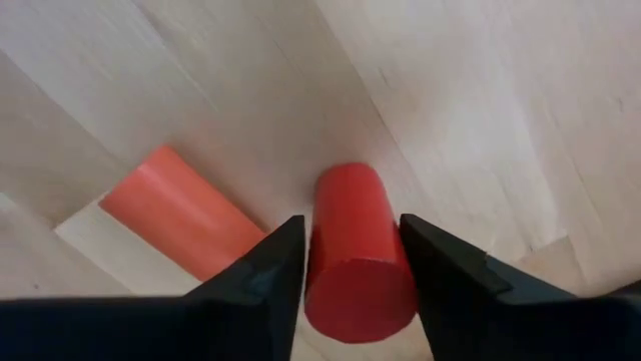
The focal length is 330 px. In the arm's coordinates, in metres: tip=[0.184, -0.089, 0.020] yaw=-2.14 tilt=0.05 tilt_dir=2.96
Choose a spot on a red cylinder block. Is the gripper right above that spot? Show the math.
Red cylinder block: at (358, 250)
Going straight down, the gripper lands at: (352, 236)
Offset right in the picture ≈ -0.002 m
Offset up in the picture ≈ 0.012 m (measured in the arm's xy plane; from this camera angle, the point appears below the landing spot)
Picture right, in the arm's axes = (cos(yaw), sin(yaw)) = (cos(-2.14), sin(-2.14)) = (-0.539, -0.842)
Picture up, in the arm's axes = (-sin(yaw), cos(yaw)) = (0.842, -0.539)
Move = offset right × picture right + offset up × picture up = -0.002 × (-0.539, -0.842) + 0.012 × (0.842, -0.539) = (0.011, -0.005) m
Target = tip + move = (0.184, -0.089) + (0.011, -0.005) = (0.195, -0.094) m
Distance to move = √(0.011² + (-0.005)²) = 0.012 m
Lined up (within 0.02 m)? 0.012 < 0.02, so yes
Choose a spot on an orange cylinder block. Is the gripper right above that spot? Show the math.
Orange cylinder block: at (180, 217)
Going straight down, the gripper lands at: (352, 236)
Offset right in the picture ≈ -0.058 m
Offset up in the picture ≈ 0.006 m
Picture right, in the arm's axes = (cos(yaw), sin(yaw)) = (cos(-2.14), sin(-2.14)) = (-0.539, -0.842)
Picture up, in the arm's axes = (-sin(yaw), cos(yaw)) = (0.842, -0.539)
Move = offset right × picture right + offset up × picture up = -0.058 × (-0.539, -0.842) + 0.006 × (0.842, -0.539) = (0.036, 0.046) m
Target = tip + move = (0.184, -0.089) + (0.036, 0.046) = (0.220, -0.043) m
Distance to move = √(0.036² + 0.046²) = 0.058 m
Lined up (within 0.02 m)? 0.058 ≥ 0.02, so no
